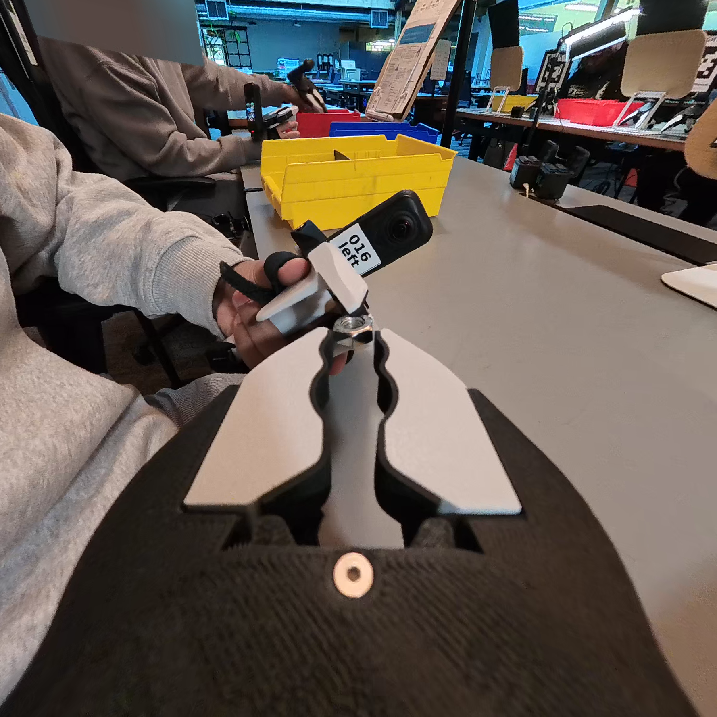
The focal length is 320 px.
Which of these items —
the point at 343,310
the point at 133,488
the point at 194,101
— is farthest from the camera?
the point at 194,101

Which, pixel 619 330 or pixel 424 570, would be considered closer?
pixel 424 570

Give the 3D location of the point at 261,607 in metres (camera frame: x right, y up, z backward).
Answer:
(-0.014, -0.036, -0.048)

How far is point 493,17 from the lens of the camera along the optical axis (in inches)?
85.15

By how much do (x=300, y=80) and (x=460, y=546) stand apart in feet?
4.69

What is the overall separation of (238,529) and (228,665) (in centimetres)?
2.2

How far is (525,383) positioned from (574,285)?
0.22m

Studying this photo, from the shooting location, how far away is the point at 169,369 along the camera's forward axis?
1.07 metres

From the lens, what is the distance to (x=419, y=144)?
59.8 centimetres

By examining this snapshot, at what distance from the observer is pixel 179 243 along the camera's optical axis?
1.023 feet

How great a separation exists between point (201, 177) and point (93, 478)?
0.92 metres

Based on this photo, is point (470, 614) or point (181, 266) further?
point (181, 266)

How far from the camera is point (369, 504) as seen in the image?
19.8cm

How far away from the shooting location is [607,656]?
4.5 centimetres

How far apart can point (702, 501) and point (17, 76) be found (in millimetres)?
1040

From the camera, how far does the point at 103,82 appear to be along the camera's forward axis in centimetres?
65.9

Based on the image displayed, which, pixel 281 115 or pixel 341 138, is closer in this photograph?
pixel 341 138

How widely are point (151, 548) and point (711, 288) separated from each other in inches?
23.20

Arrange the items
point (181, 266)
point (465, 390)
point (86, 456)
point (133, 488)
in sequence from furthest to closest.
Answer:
point (181, 266)
point (86, 456)
point (465, 390)
point (133, 488)

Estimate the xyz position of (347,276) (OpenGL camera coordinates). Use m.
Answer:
(-0.005, 0.040, -0.156)

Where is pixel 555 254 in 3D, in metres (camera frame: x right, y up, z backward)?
(0.291, 0.155, -0.479)

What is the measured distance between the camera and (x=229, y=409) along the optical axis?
0.284 feet

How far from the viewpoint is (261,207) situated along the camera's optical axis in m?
0.62
